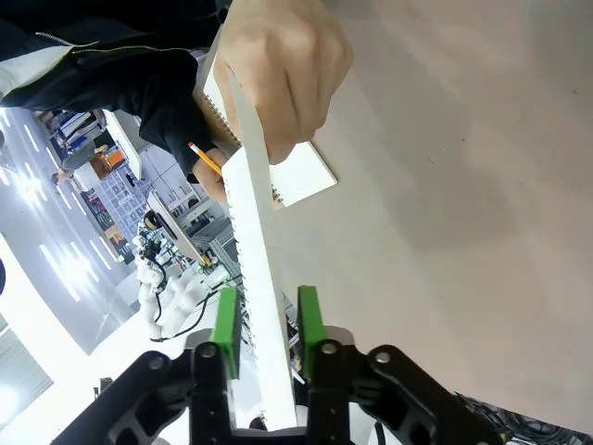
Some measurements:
Depth order question: does the spot at pixel column 395, row 387 come after the spot at pixel column 419, row 210 going away from the camera? Reply YES or NO. NO.
So how far away from us is the spot at pixel column 148, row 229 in this picture? (Unit: inches) 107.8 in.
Who's closer to the camera, the spot at pixel column 384, row 342 or the spot at pixel column 455, row 416? The spot at pixel column 455, row 416.
If you stretched a string from the spot at pixel column 148, row 229 straight to the spot at pixel column 395, row 387, how long would it be? (Unit: inches) 116.6 in.
Need depth of the spot at pixel column 291, row 90 from the camera. (Unit: inches) 6.0 in.
Depth estimate for the spot at pixel column 91, row 76, please. (Unit: inches) 16.8 in.
Give me the direct distance from the spot at pixel column 455, row 416 to the spot at pixel column 291, row 90. (Unit: inches) 5.8 in.
